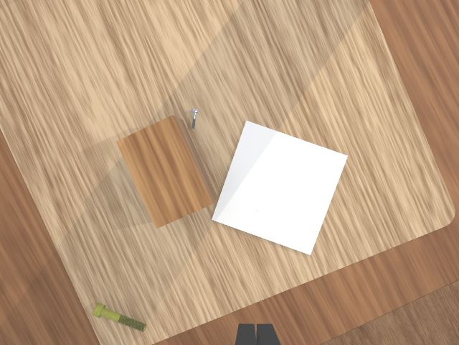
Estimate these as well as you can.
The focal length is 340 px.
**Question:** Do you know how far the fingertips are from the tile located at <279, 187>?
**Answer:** 19.4 centimetres

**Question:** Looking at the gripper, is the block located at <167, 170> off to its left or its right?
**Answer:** left

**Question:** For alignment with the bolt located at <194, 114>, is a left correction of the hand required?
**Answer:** yep

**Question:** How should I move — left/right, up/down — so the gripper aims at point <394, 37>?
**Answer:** right by 13.8 centimetres; up by 16.9 centimetres

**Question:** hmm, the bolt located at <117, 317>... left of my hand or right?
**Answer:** left

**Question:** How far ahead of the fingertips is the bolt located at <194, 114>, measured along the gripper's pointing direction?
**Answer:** 19.2 centimetres

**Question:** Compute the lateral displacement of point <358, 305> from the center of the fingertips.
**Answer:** right by 11.3 centimetres

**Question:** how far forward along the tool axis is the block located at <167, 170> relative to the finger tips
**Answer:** 15.3 centimetres

